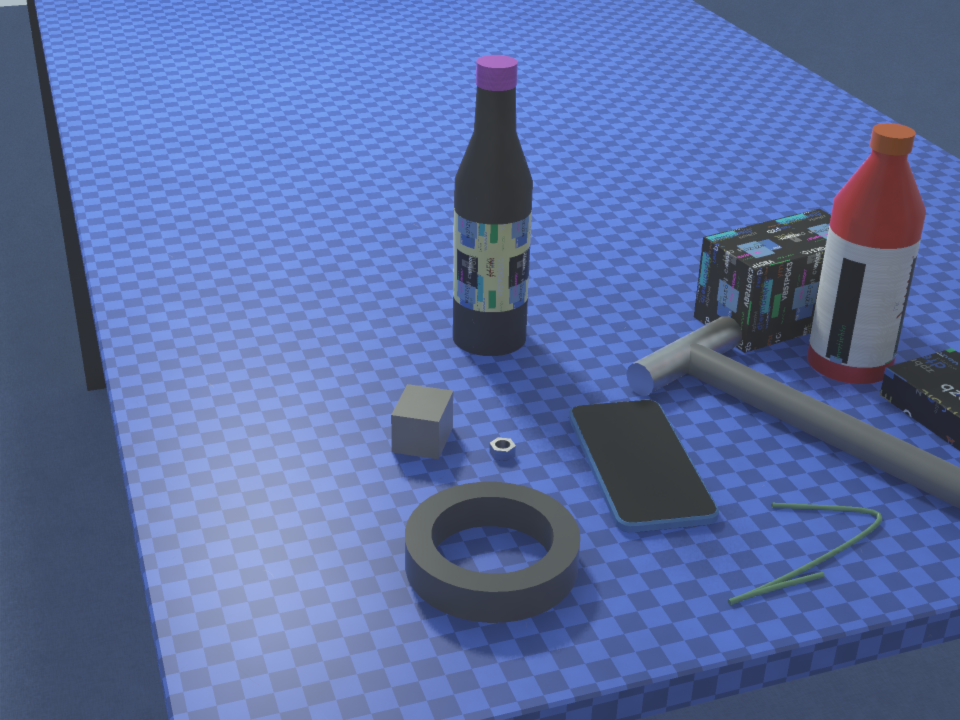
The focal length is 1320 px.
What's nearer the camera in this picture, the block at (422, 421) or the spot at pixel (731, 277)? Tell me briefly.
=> Pretty sure it's the block at (422, 421).
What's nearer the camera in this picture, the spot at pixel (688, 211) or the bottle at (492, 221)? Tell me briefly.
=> Pretty sure it's the bottle at (492, 221).
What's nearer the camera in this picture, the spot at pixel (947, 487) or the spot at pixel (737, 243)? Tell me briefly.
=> Pretty sure it's the spot at pixel (947, 487).
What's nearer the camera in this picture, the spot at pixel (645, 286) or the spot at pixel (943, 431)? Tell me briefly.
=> Pretty sure it's the spot at pixel (943, 431).
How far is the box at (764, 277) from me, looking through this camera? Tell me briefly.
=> It's about 1.031 m away.
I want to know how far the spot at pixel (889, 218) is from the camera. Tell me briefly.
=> It's 0.955 m away.
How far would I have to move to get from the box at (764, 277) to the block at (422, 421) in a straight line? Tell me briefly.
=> 0.307 m
